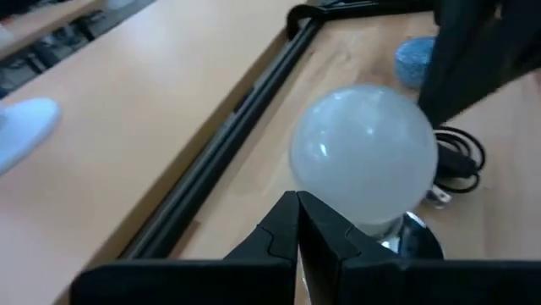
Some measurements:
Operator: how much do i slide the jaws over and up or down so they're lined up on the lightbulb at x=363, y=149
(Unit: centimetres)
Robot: right: 2.7 cm and up: 1.9 cm
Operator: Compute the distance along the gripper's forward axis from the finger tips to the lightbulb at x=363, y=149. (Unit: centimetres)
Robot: roughly 1.0 cm
